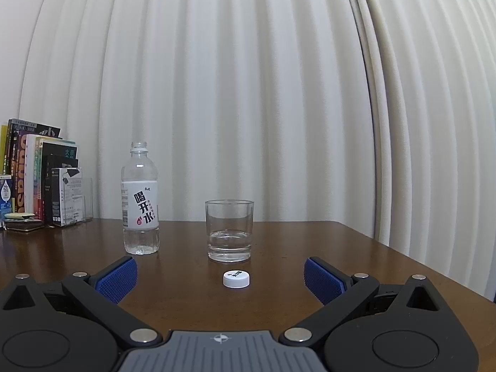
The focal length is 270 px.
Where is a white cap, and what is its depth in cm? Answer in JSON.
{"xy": [233, 279], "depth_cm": 27.3}
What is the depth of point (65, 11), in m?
0.744
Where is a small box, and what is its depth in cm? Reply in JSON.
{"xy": [68, 204], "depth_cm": 60.2}
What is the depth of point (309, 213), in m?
0.756
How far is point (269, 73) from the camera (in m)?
0.732
